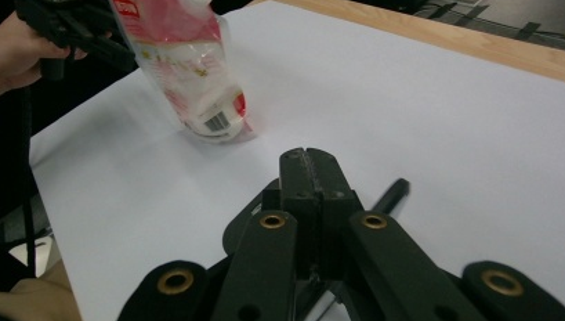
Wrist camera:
**Quick one: depth of the bag at <196, 82>?
1. 54.2 centimetres
2. 99.6 centimetres
3. 16.0 centimetres
4. 29.5 centimetres**
4

**Depth of the spot at pixel <525, 126> from the viewer?
1. 28.7 centimetres
2. 13.6 centimetres**
1

**Can you tell me which is farther away, the spot at pixel <147, 11> or the spot at pixel <364, 285>?
1. the spot at pixel <147, 11>
2. the spot at pixel <364, 285>**
1

**How far is the spot at pixel <364, 285> from the bag at <196, 82>?
1. 49.4 centimetres
2. 27.1 centimetres**
2

**Identify the one closer to the camera: the spot at pixel <561, 235> or the spot at pixel <434, 162>.
1. the spot at pixel <561, 235>
2. the spot at pixel <434, 162>**
1

